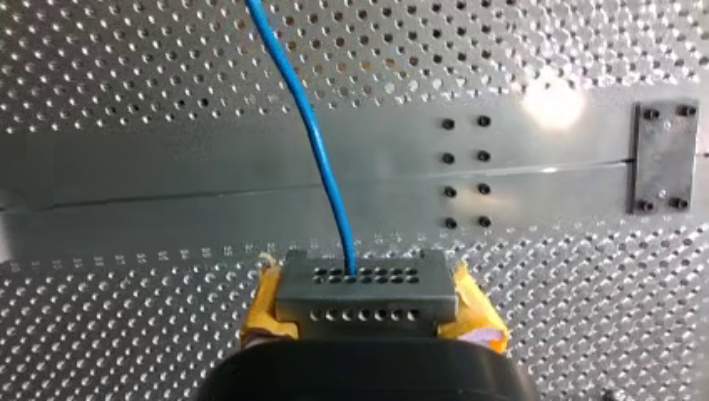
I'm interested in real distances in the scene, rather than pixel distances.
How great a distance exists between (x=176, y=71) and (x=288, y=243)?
0.18 meters

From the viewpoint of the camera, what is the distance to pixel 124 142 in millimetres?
440

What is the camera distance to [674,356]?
0.49m

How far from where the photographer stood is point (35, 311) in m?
0.48

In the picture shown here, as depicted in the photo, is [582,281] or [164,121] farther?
[582,281]

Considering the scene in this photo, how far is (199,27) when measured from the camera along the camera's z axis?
0.41 m

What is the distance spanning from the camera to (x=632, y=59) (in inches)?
16.48

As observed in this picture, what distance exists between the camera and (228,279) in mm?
473

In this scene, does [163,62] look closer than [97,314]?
Yes

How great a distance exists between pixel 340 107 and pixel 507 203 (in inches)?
6.72

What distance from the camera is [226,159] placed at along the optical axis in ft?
1.45

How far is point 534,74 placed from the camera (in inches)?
16.72

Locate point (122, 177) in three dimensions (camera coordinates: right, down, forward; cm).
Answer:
(-20.7, -3.3, 44.8)

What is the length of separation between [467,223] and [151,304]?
306 mm

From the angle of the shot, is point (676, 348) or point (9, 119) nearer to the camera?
point (9, 119)

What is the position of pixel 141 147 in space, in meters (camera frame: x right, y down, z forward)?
(-0.188, -0.058, 0.441)

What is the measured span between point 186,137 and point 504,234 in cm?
29.5
